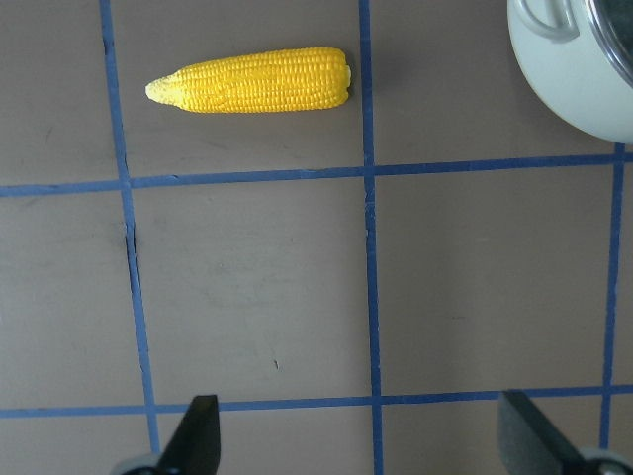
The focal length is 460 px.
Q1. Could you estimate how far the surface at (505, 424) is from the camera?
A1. 5.5 in

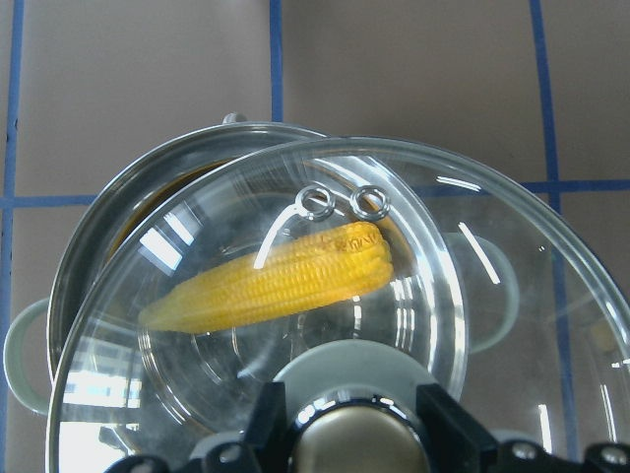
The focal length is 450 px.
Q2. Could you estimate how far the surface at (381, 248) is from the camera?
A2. 8.6 in

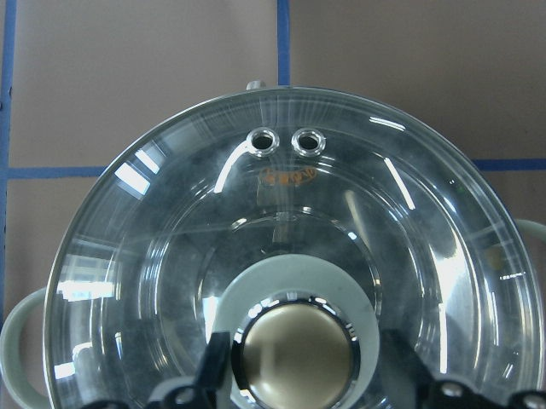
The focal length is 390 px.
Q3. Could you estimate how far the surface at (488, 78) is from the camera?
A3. 13.3 in

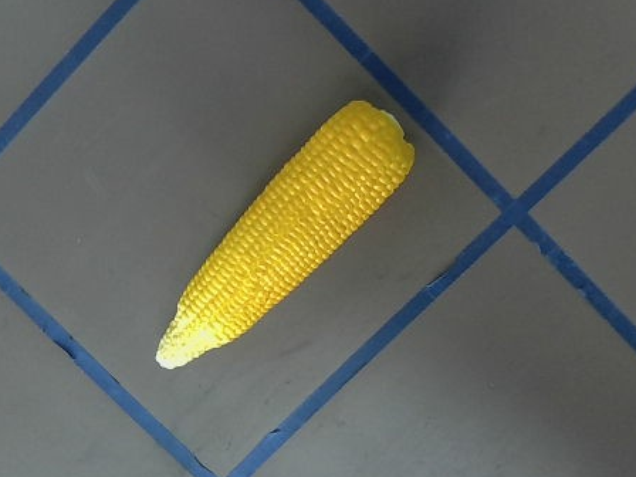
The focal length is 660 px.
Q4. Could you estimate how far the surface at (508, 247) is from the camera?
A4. 14.9 in

